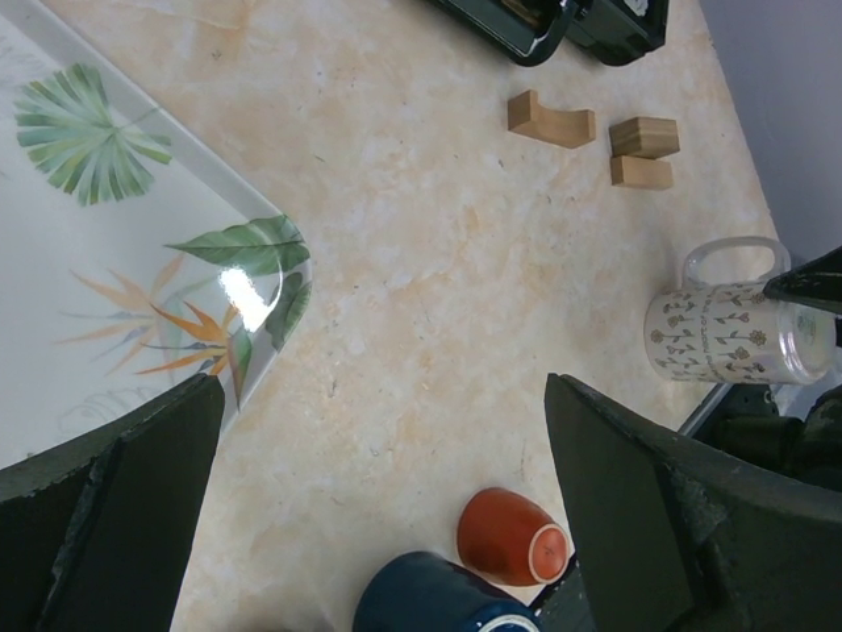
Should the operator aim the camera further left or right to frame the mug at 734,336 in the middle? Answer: right
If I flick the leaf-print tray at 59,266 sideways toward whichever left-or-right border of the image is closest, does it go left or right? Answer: left
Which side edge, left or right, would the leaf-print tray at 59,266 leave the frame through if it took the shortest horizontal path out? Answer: left
